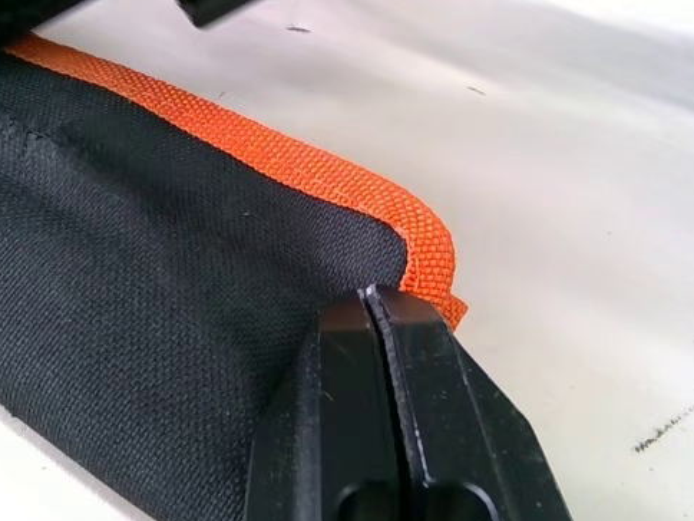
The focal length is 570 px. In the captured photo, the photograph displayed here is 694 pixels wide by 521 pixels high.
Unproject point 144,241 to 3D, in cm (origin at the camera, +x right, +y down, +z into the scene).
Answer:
(-3.5, -0.3, 9.5)

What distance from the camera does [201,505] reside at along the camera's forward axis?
0.077 metres

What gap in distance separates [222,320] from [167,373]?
0.011m

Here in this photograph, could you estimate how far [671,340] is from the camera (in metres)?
0.127

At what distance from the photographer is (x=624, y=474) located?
0.106m

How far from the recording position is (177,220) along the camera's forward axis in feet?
0.328

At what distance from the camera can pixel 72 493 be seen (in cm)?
8.4

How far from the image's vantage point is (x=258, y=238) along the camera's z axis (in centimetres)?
10.3

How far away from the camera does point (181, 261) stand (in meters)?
0.094

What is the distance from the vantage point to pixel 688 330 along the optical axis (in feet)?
0.425

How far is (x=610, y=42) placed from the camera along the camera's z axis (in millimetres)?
210

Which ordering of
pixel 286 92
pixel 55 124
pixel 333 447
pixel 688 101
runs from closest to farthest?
pixel 333 447, pixel 55 124, pixel 286 92, pixel 688 101

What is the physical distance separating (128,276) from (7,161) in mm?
39

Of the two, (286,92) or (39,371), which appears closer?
(39,371)

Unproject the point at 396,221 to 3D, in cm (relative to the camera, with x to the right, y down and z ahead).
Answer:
(0.9, -0.7, 10.9)

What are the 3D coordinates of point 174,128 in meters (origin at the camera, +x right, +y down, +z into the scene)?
(-0.036, -0.027, 0.115)

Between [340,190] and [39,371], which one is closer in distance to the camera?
[39,371]

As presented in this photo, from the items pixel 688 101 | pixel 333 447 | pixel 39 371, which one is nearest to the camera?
pixel 333 447

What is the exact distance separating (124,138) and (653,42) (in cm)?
20.0

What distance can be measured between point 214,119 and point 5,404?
6.8 centimetres

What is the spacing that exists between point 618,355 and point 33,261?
0.115 m

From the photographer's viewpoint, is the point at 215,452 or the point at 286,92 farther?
the point at 286,92

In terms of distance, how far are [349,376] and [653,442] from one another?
7.5 centimetres
